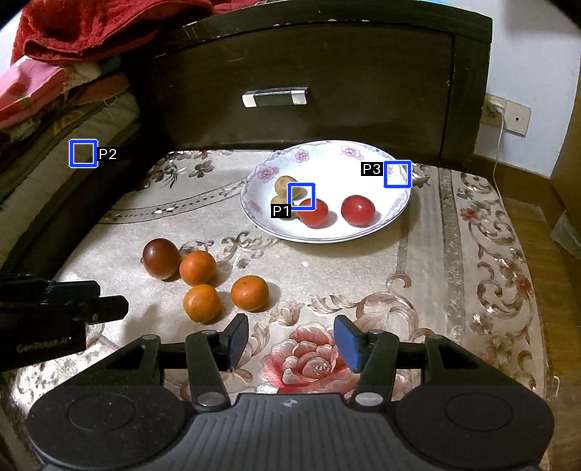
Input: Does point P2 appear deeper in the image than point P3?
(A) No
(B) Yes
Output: B
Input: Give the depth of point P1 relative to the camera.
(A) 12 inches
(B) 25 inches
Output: A
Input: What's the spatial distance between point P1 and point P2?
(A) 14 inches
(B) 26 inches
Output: A
